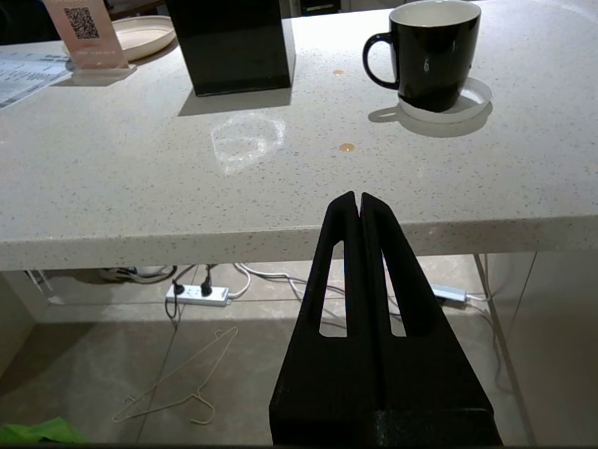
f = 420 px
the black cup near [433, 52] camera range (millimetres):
404
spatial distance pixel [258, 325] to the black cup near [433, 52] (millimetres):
1074
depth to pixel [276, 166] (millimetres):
410
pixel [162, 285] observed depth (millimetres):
1486
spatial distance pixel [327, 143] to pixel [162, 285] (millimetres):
1207
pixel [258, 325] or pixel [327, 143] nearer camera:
pixel [327, 143]
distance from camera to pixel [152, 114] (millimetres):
521
